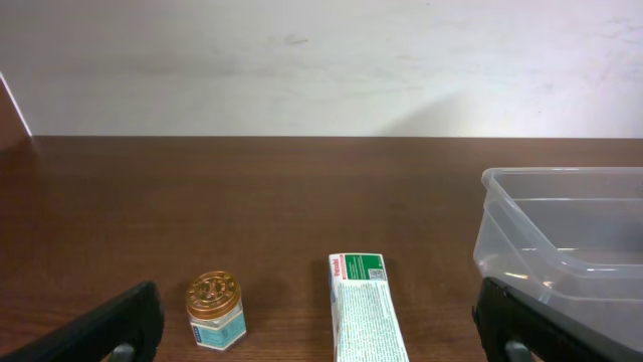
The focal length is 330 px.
Seen from the wrist camera, the jar at (213, 297) is offset from the fingertips by 8.0 cm to the left.
Measured against the claw, the container at (575, 214) lies right.
Projected onto the approach axis, the distance from the fingertips to the jar at (213, 297) comes to 10.8 cm.
From the hand camera's perspective, the jar at (213, 297) is offset from the gripper centerline by 11.1 cm down.
